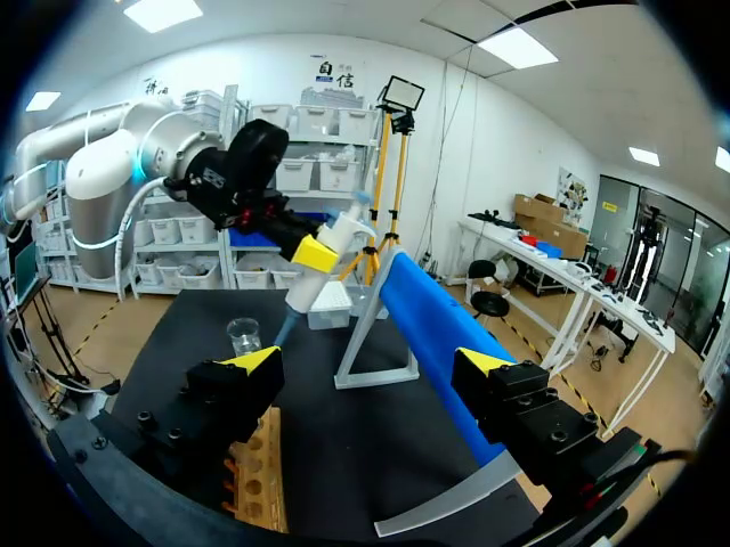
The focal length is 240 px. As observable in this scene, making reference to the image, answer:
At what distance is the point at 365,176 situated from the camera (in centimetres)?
207.7

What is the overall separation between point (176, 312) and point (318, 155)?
1390mm

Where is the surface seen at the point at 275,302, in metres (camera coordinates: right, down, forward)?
(-0.272, 0.105, 0.651)

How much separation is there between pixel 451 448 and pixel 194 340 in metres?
0.577

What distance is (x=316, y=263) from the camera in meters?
0.217

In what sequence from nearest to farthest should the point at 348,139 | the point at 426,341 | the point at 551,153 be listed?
the point at 426,341 < the point at 348,139 < the point at 551,153

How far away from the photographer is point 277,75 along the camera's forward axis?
1.616 m

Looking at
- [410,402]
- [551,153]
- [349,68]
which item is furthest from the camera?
[551,153]

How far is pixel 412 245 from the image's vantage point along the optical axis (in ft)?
8.703

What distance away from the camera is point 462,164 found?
243.7 centimetres

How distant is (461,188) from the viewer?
2549mm

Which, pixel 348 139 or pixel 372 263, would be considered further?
pixel 372 263

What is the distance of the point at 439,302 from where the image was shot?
216mm

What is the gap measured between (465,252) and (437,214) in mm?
644

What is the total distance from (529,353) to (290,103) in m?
3.060

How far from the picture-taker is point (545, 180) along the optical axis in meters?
2.840

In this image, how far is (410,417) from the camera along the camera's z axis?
0.351 meters

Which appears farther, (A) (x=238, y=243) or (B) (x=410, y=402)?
(A) (x=238, y=243)

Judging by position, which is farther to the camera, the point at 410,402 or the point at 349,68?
the point at 349,68

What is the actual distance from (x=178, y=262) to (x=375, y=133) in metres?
2.060

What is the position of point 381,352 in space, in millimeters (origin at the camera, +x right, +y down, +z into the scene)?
(25, 192, 511)

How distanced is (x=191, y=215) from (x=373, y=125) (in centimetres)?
165.0

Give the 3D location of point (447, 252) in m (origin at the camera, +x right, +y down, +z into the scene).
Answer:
(0.943, -0.165, 2.824)
